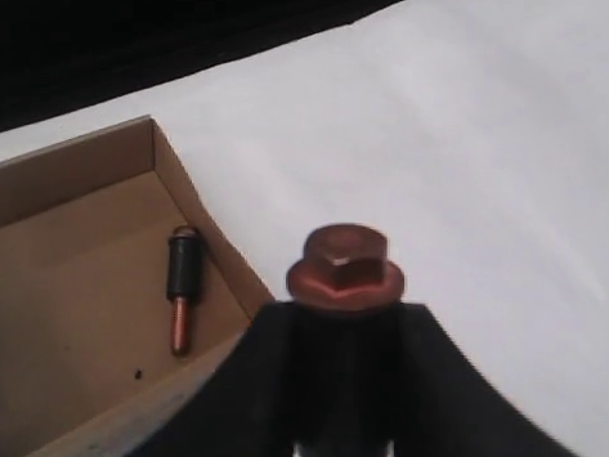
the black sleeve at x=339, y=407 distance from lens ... 0.11 metres
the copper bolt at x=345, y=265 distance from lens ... 0.10 metres
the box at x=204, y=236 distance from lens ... 0.40 metres
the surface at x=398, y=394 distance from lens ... 0.11 metres
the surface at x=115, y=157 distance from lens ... 0.41 metres
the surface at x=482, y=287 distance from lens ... 0.42 metres
